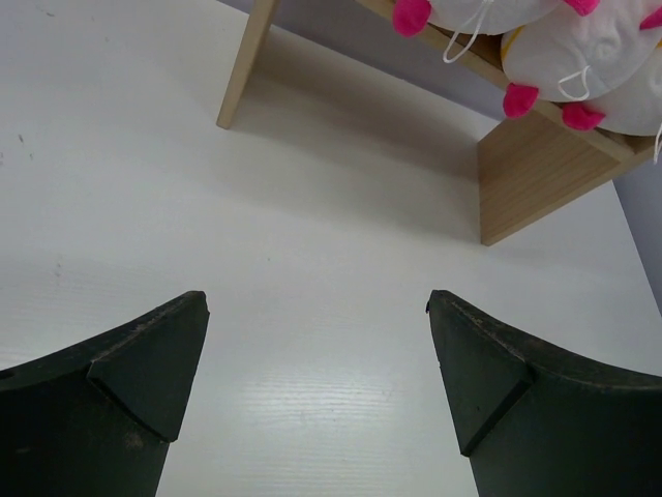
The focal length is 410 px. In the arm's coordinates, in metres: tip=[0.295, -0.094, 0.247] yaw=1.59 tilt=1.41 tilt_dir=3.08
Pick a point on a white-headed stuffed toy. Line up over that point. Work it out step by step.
White-headed stuffed toy: pixel (564, 57)
Where the gripper would land: (205, 398)
Gap right in the picture ≈ 0.173 m
Gap up in the picture ≈ 0.199 m
Picture right, in the arm's axes = (cos(yaw), sin(yaw)) = (cos(1.59), sin(1.59)) = (-0.019, 1.000)
Picture up, in the arm's axes = (-sin(yaw), cos(yaw)) = (-1.000, -0.019)
Move = gap right × picture right + gap up × picture up = 0.173 × (-0.019, 1.000) + 0.199 × (-1.000, -0.019) = (-0.202, 0.169) m
Target = tip + move = (0.295, -0.094) + (-0.202, 0.169) = (0.093, 0.075) m
Distance to move = √((-0.202)² + 0.169²) = 0.263 m
Already lined up (within 0.02 m)? 0.263 ≥ 0.02, so no
